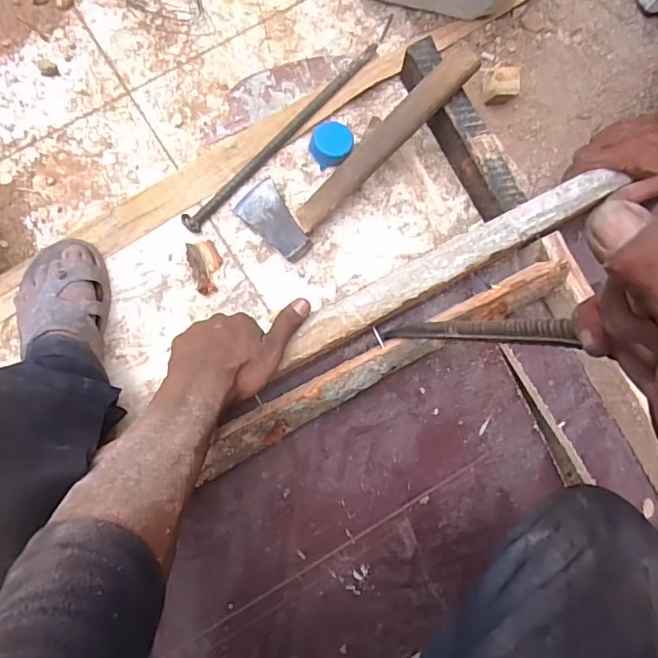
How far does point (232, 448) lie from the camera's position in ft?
1.56

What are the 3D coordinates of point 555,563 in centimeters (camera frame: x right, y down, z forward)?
(17.7, 18.3, 39.5)

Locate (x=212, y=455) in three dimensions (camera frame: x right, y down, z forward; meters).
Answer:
(-0.108, 0.117, 0.470)

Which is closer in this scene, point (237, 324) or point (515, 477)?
point (237, 324)

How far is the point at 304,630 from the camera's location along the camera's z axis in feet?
1.79

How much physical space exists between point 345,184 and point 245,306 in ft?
0.65

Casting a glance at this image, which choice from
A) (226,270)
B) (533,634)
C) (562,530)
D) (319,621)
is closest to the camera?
(533,634)

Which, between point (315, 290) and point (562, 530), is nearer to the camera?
point (562, 530)

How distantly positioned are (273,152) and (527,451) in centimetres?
49.3

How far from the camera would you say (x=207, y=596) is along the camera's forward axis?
0.52 metres

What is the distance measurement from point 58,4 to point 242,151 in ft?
1.05

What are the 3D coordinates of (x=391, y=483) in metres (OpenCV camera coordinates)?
(0.069, 0.171, 0.561)

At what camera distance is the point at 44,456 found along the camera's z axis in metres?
0.41

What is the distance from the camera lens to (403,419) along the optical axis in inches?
22.11

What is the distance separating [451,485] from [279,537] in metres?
0.20

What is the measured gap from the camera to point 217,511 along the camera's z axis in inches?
20.41

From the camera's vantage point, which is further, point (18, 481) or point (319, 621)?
point (319, 621)

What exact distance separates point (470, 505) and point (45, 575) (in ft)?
1.51

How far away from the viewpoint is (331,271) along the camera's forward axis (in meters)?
0.66

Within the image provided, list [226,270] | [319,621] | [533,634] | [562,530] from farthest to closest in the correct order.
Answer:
[226,270], [319,621], [562,530], [533,634]

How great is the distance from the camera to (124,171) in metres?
0.66

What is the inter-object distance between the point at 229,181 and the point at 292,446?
35.7cm

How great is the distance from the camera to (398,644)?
56.4 centimetres
